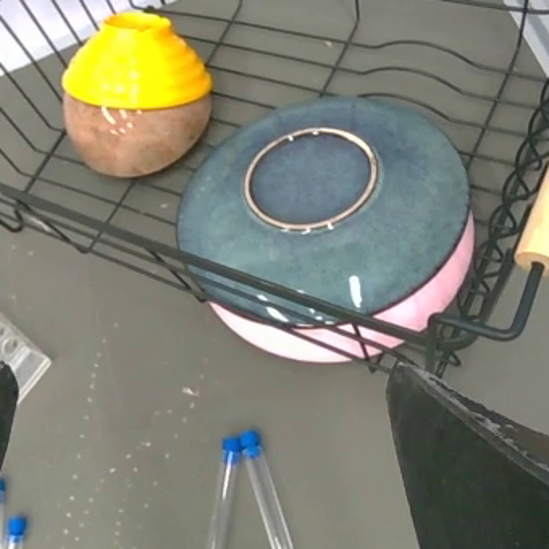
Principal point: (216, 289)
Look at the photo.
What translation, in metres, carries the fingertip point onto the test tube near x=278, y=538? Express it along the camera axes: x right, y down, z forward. (0.045, 0.144, 0.268)
